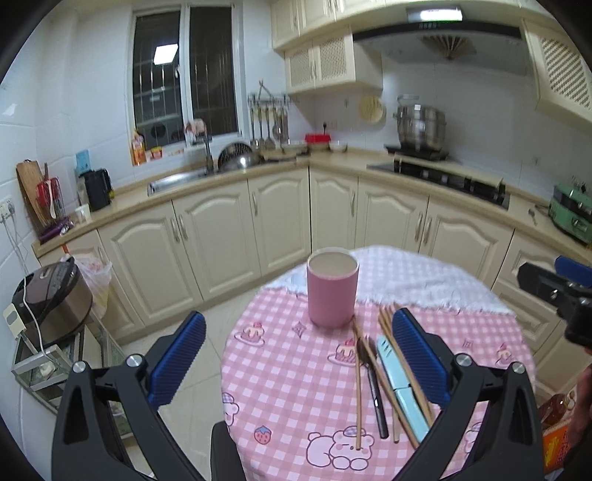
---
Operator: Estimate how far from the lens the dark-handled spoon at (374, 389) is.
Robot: Around 10.1 inches
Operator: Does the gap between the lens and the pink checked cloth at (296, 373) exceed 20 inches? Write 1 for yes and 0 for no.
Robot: 0
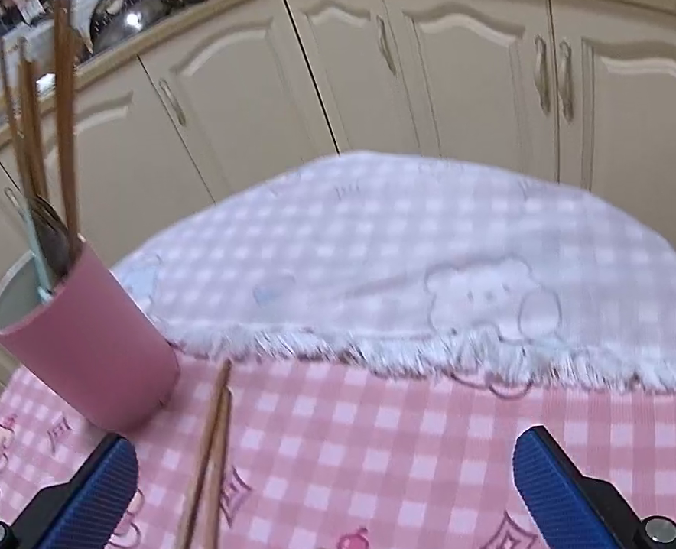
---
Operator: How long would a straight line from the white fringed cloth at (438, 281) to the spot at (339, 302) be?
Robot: Around 2.5 inches
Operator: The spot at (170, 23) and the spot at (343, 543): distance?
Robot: Around 46.9 inches
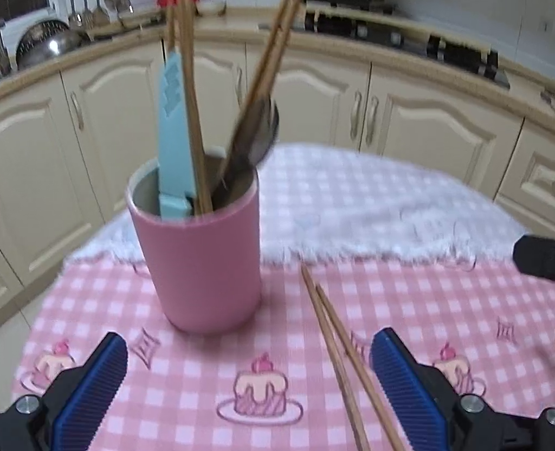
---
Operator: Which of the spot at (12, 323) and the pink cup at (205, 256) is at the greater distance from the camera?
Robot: The spot at (12, 323)
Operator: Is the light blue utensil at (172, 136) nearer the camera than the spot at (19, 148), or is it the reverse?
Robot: The light blue utensil at (172, 136)
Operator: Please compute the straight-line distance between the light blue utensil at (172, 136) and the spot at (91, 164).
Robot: Around 42.0 inches
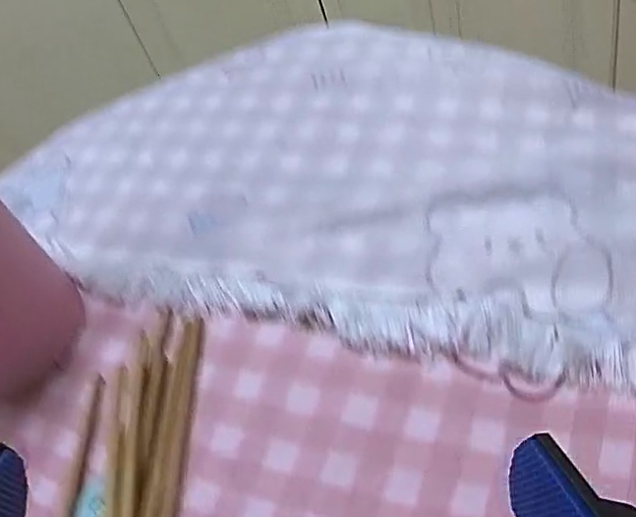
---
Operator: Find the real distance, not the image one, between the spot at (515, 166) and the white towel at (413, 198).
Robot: Around 2.0 inches
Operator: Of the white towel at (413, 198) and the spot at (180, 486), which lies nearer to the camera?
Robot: The spot at (180, 486)
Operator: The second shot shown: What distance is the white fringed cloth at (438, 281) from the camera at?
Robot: Around 11.3 inches
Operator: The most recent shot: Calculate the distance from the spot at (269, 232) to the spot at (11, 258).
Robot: Around 4.7 inches
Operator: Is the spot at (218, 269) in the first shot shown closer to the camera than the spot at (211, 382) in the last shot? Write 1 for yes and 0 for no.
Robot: 0
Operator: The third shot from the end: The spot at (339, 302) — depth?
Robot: Around 11.7 inches
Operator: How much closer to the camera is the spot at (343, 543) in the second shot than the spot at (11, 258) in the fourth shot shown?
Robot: 1.8 inches
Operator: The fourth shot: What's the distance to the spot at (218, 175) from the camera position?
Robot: Around 12.6 inches
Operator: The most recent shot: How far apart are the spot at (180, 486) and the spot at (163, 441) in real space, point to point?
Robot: Around 0.8 inches
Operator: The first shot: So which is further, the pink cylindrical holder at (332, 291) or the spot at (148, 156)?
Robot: The spot at (148, 156)
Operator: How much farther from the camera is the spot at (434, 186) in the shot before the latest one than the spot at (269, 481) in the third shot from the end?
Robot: 6.6 inches
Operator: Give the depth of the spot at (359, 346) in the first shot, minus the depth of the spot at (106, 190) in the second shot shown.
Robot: -31.1 inches
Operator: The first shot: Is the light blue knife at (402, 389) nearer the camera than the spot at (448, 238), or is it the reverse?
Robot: The light blue knife at (402, 389)
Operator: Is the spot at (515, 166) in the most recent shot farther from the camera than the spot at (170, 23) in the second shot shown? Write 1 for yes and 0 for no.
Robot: 0
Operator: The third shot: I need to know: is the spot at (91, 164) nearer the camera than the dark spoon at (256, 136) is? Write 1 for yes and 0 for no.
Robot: 0
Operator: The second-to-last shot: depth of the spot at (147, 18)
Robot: Around 51.5 inches
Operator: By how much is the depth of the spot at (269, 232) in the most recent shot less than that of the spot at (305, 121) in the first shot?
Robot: 62.6 inches
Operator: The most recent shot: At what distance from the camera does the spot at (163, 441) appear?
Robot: Around 8.9 inches
